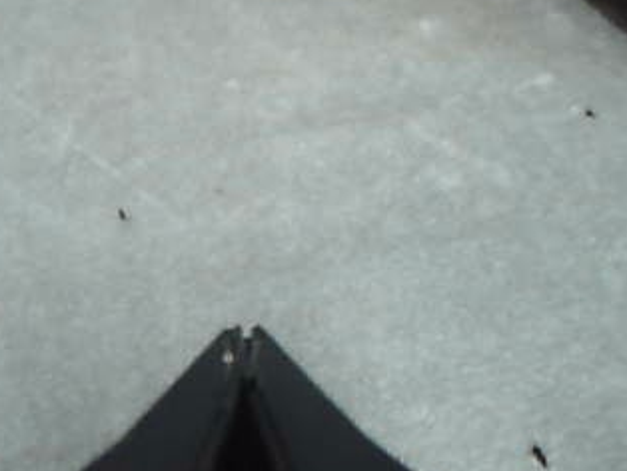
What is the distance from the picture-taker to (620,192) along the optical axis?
0.266 metres

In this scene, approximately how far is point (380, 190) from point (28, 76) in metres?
0.125

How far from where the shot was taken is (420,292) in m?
0.238

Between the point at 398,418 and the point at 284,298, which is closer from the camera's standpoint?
the point at 398,418

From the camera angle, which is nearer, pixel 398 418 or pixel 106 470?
pixel 106 470

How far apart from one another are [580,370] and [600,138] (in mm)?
87

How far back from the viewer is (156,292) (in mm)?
234

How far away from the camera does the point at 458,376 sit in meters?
0.222

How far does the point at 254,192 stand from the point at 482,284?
68 millimetres

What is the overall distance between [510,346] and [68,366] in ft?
0.352

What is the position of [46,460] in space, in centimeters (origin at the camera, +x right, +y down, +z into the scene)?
(-5.9, 5.0, 20.1)

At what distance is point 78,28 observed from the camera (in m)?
0.313

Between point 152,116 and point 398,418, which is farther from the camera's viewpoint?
point 152,116

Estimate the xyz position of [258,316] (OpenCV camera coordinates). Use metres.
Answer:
(-0.014, 0.020, 0.230)

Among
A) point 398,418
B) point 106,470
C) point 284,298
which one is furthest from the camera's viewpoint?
point 284,298

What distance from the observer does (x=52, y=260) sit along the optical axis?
240 mm

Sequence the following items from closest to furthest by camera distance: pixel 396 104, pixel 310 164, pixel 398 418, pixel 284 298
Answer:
pixel 398 418 → pixel 284 298 → pixel 310 164 → pixel 396 104

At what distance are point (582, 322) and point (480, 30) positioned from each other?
0.125 meters

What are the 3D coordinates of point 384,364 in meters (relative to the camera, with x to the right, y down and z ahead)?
(0.017, 0.031, 0.223)

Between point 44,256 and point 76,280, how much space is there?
1.3cm

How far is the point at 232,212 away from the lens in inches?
10.02

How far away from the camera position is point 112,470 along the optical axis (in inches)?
3.55

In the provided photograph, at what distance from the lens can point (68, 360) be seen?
219mm
